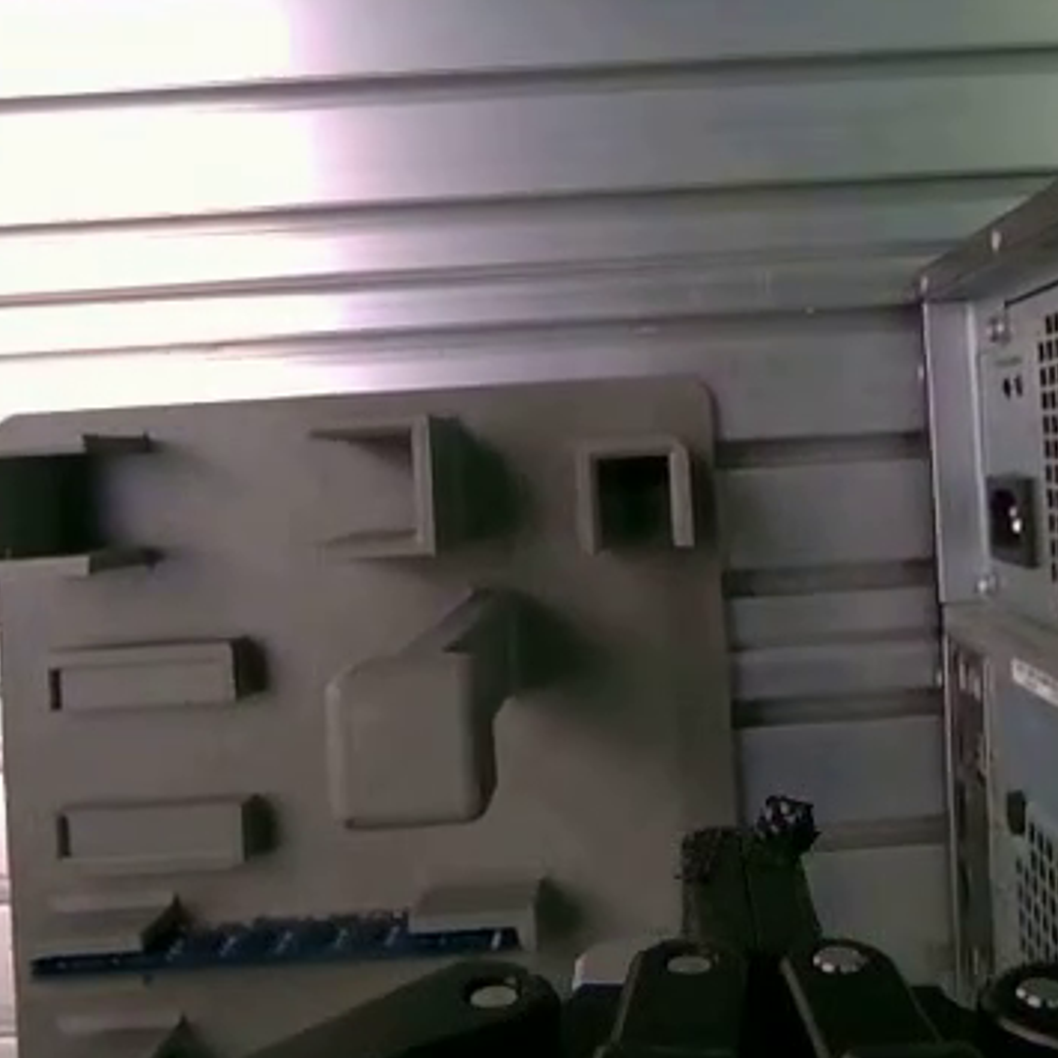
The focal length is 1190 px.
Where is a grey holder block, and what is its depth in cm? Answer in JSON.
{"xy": [409, 716], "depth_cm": 21.6}
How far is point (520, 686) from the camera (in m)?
0.35
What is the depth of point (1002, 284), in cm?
30.8
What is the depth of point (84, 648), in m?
0.35
